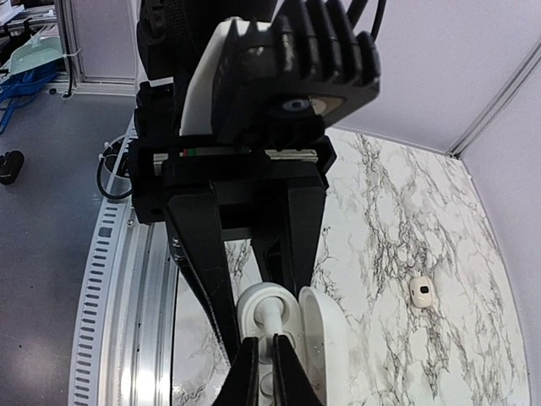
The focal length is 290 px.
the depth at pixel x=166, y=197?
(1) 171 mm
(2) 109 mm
2

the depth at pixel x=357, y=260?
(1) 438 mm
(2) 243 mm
1

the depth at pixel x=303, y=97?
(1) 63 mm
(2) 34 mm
1

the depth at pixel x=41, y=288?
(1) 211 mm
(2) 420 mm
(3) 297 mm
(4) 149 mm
3

